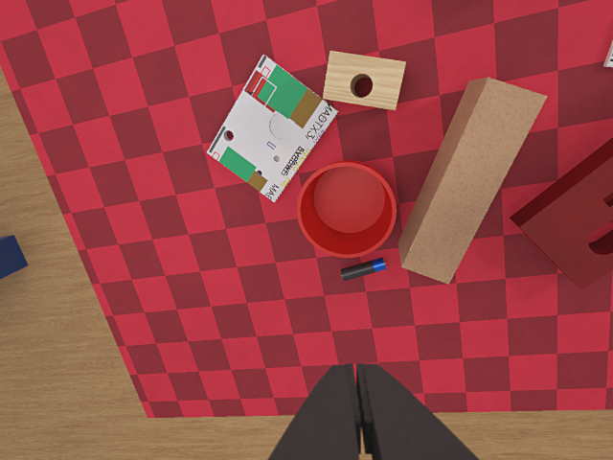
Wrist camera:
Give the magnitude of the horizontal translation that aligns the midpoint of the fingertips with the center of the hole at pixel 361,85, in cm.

10

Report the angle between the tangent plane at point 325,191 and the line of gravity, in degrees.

90

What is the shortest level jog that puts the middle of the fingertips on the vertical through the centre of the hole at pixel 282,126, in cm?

11

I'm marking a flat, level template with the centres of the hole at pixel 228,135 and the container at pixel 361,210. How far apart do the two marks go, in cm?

14

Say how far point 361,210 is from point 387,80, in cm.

14

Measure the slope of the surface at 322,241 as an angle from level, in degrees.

84

